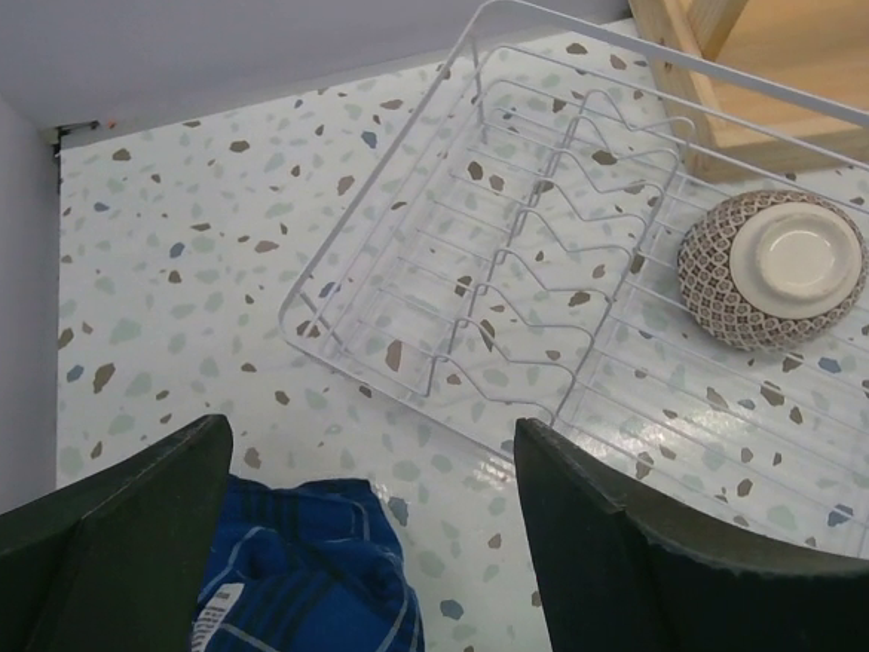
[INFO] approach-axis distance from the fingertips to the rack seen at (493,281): 263mm.
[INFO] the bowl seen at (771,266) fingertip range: 325mm.
